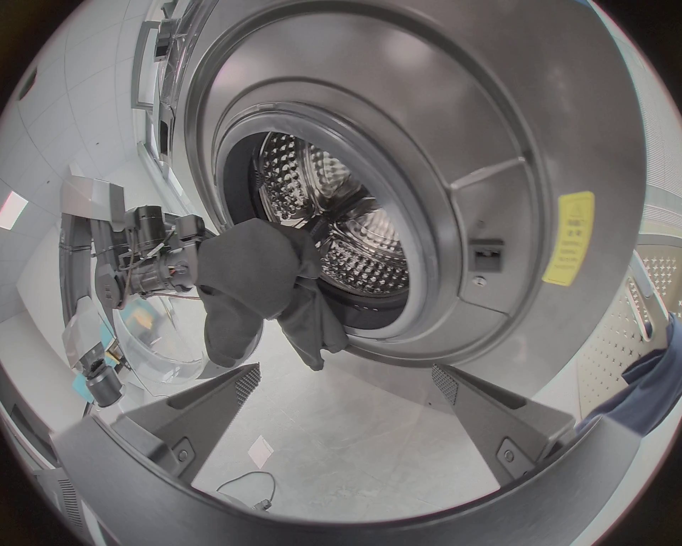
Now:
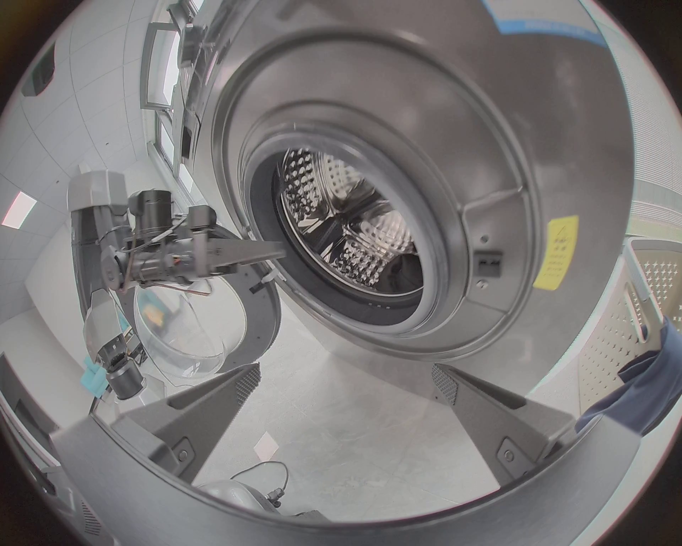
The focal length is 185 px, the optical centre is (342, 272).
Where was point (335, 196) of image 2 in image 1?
[321, 194]
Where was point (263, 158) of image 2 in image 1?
[233, 145]
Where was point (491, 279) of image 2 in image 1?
[490, 274]
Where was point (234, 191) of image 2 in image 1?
[211, 186]
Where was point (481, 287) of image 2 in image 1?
[479, 284]
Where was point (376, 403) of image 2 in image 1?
[367, 409]
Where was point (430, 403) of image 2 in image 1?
[423, 408]
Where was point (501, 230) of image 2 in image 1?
[500, 212]
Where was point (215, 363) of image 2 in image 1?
[195, 368]
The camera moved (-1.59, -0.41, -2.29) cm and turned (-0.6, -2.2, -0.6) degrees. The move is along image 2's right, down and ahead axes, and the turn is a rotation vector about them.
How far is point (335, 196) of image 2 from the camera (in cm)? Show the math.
Match in image 1: (321, 194)
Lens distortion: small
Without the rotation = (321, 194) rotated by (0.6, 2.2, 0.6) degrees = (329, 192)
Disparity in x = 329 − 335 = -6 px, too small to triangulate
Depth ≈ 55.7 cm
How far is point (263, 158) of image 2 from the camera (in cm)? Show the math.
Match in image 1: (233, 145)
Lens distortion: too large to triangulate
Depth ≈ 16.9 cm
